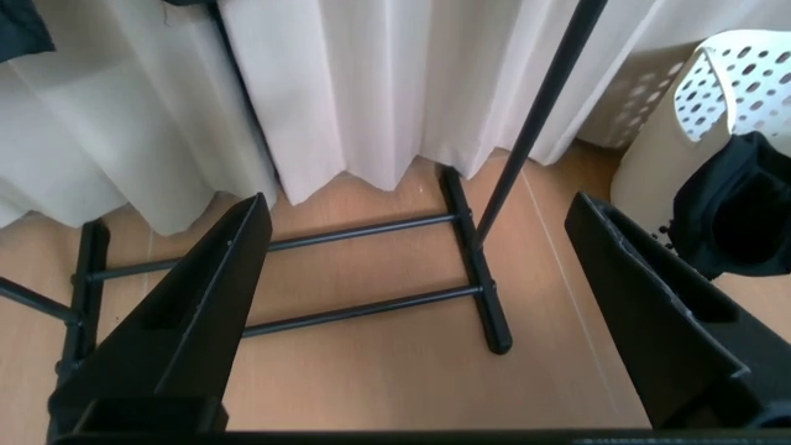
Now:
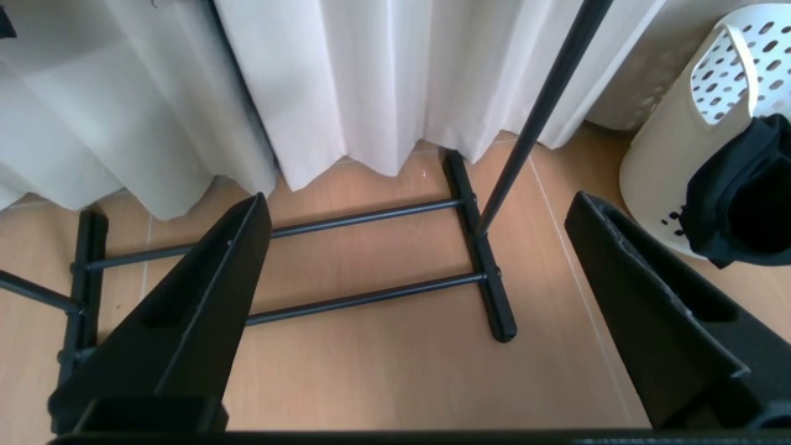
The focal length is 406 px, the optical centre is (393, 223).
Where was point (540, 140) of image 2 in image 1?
[533, 156]
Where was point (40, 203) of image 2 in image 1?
[42, 221]
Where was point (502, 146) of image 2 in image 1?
[496, 162]
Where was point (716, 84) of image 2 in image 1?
[699, 105]
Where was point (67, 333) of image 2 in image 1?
[66, 343]
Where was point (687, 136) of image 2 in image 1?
[673, 153]
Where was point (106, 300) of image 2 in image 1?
[106, 312]
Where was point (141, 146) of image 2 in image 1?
[147, 160]
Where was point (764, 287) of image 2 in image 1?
[752, 300]
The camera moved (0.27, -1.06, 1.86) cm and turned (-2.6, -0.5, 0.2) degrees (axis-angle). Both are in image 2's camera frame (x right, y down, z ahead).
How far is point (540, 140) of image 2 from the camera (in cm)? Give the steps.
Same point in image 1: (533, 156)
Lens distortion: small
Corrected for the turn = (533, 156) rotated by (2.6, 0.5, -0.2) degrees = (538, 136)
Parallax in y = 136 - 140 = -4 px, too small to triangulate
Depth by eye ~ 89.3 cm
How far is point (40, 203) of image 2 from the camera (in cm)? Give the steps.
Same point in image 1: (42, 221)
Lens distortion: small
Corrected for the turn = (42, 221) rotated by (2.6, 0.5, -0.2) degrees = (48, 204)
Parallax in x = 48 - 40 = 8 px, too small to triangulate
Depth by eye ~ 84.8 cm
